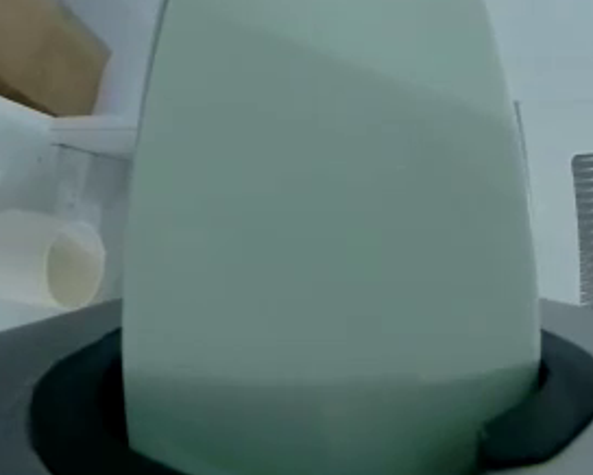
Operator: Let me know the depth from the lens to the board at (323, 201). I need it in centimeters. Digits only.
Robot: 7.4
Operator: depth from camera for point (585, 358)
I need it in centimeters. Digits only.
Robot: 6.3
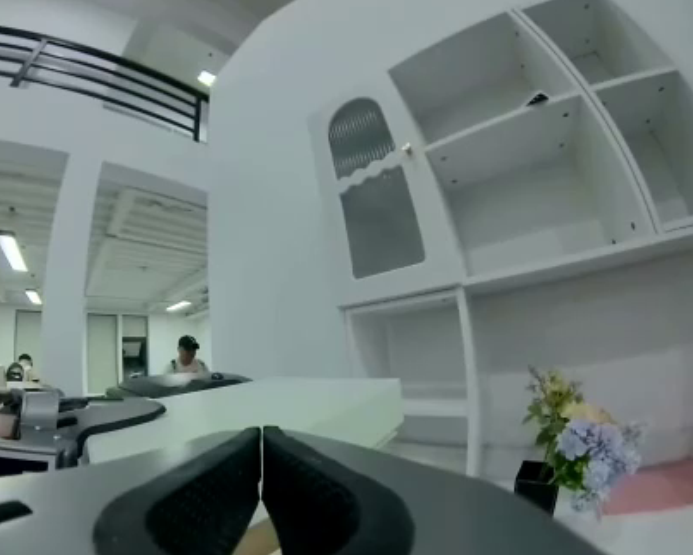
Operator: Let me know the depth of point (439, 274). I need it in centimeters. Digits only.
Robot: 54.3
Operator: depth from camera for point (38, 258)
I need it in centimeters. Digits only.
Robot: 171.0
